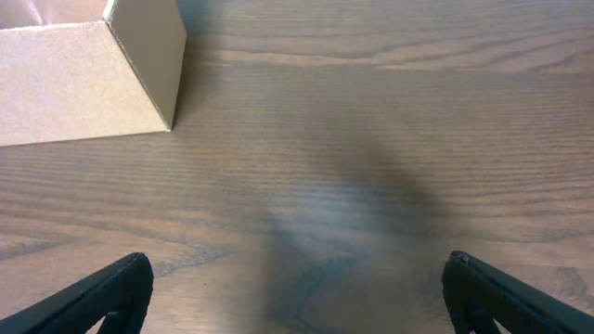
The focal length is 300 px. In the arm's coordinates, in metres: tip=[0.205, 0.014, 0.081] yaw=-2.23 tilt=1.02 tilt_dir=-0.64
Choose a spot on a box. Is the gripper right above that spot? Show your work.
Box: pixel (91, 51)
Going straight down, the gripper lands at: (299, 317)
Offset right in the picture ≈ -0.123 m
Offset up in the picture ≈ 0.132 m
Picture right, in the arm's axes = (cos(yaw), sin(yaw)) = (cos(-2.23), sin(-2.23)) = (-0.612, -0.790)
Picture up, in the arm's axes = (-sin(yaw), cos(yaw)) = (0.790, -0.612)
Move = offset right × picture right + offset up × picture up = -0.123 × (-0.612, -0.790) + 0.132 × (0.790, -0.612) = (0.180, 0.016) m
Goal = tip + move = (0.205, 0.014) + (0.180, 0.016) = (0.385, 0.030) m
Length of the move = √(0.180² + 0.016²) = 0.181 m
Lined up (within 0.02 m)? 0.181 ≥ 0.02, so no
